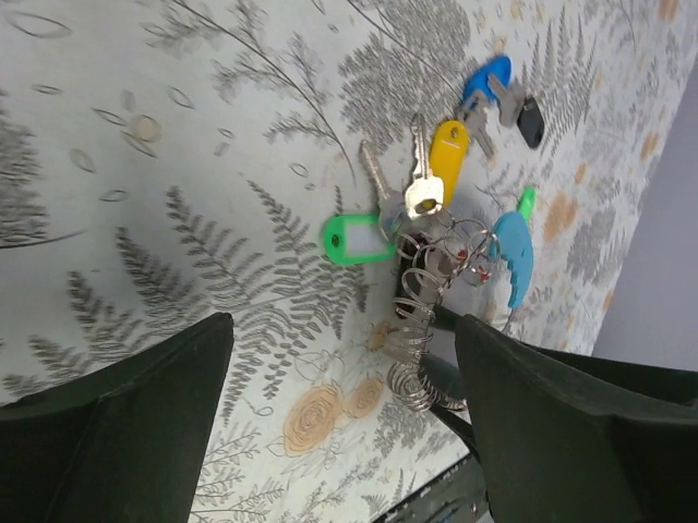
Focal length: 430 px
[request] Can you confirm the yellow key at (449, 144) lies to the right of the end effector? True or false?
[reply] True
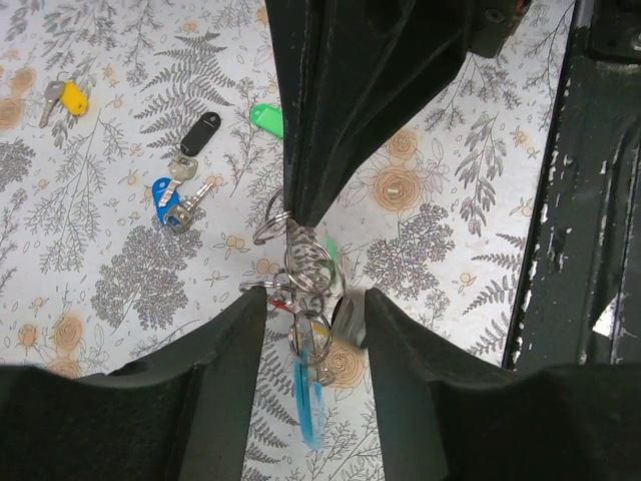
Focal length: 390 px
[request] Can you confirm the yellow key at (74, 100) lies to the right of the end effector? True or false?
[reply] False
